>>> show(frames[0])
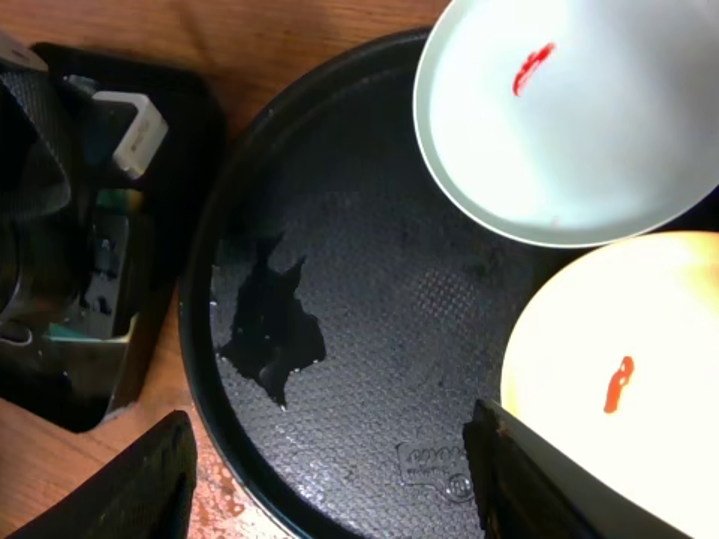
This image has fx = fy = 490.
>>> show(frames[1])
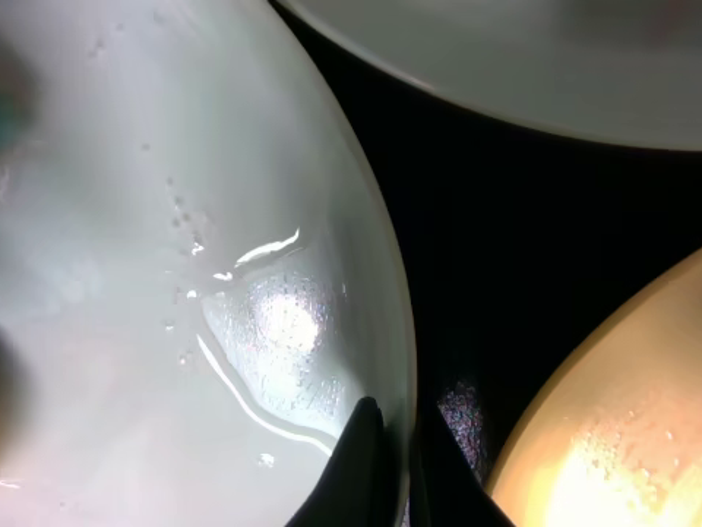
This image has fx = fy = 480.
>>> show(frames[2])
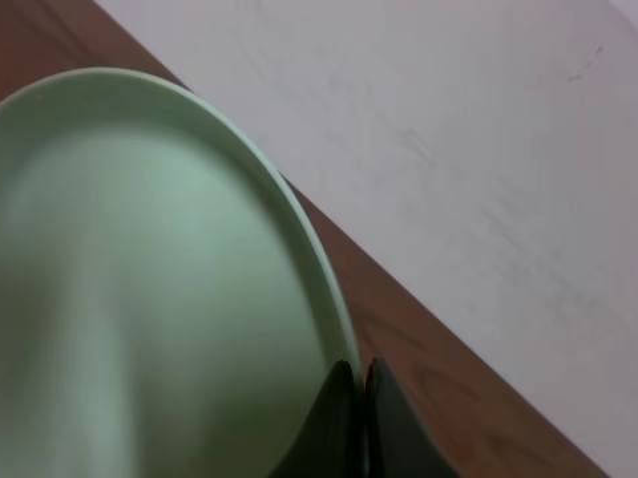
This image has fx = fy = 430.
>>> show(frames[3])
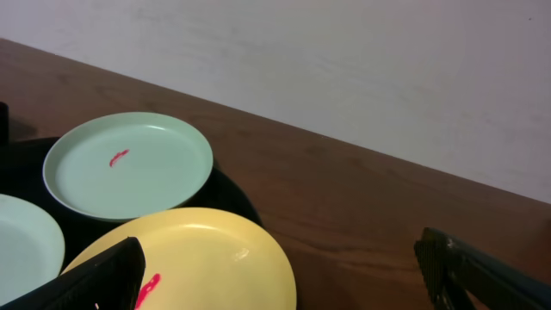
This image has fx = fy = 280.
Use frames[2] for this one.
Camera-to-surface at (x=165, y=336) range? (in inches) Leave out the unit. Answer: 5.6
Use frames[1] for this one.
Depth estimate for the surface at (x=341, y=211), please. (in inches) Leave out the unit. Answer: 3.6
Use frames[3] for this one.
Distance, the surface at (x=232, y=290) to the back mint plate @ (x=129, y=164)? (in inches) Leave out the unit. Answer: 8.1
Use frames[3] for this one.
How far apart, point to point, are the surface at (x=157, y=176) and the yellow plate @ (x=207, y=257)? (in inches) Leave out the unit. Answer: 5.2
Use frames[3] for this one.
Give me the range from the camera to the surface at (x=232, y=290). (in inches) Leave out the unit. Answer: 9.6
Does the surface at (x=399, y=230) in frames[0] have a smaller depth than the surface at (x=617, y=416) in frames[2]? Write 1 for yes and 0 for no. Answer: 1
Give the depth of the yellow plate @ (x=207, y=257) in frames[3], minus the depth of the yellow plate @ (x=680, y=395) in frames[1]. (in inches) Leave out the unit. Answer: 6.9
